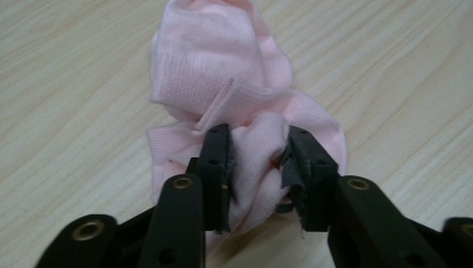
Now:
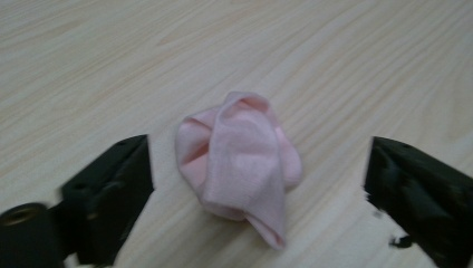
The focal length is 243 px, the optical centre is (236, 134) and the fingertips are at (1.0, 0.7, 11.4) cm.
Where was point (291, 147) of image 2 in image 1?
[281, 55]
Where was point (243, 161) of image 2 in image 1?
[205, 60]
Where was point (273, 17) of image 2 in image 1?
out of view
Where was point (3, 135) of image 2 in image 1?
out of view
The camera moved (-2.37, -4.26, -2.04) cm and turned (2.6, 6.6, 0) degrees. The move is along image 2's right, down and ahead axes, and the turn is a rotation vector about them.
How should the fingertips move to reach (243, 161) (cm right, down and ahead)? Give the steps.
In image 1: (205, 60)
Lens distortion: small
Corrected for the turn = (205, 60) rotated by (-2.6, -6.6, 0) degrees = (177, 70)
Disparity in y = 70 - 161 = -91 px
Pixels from centre = 70 - 134 = -64 px
Depth = (focal length · move down - pixels from centre · move ahead) / disparity = (243 · (-4.26) - (-64) · (-2.04)) / (-91) = (-1035.18 - 130.56) / (-91) = -1165.74 / (-91) = 12.8 cm
Right of the camera = (x - centre x) · depth / focal length = (243 - 236) · 12.8 / 243 = 0.4 cm
Down from the camera = (y - centre y) · depth / focal length = (161 - 134) · 12.8 / 243 = 1.4 cm
From the fingertips = (right, down, depth) - fingertips = (0.4, 1.4, 12.8) - (1.0, 0.7, 11.4) = (-0.6, 0.7, 1.4) cm
Between the fingers? maybe
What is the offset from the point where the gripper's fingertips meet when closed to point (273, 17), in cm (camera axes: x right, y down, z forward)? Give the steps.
In image 1: out of view, so can't triangulate
Estimated depth ≈ 20.0 cm
Right of the camera = (x - centre x) · depth / focal length = (273 - 236) · 20.0 / 243 = 3.0 cm
Down from the camera = (y - centre y) · depth / focal length = (17 - 134) · 20.0 / 243 = -9.6 cm
From the fingertips = (right, down, depth) - fingertips = (3.0, -9.6, 20.0) - (1.0, 0.7, 11.4) = (2.0, -10.3, 8.6) cm
Between the fingers? no
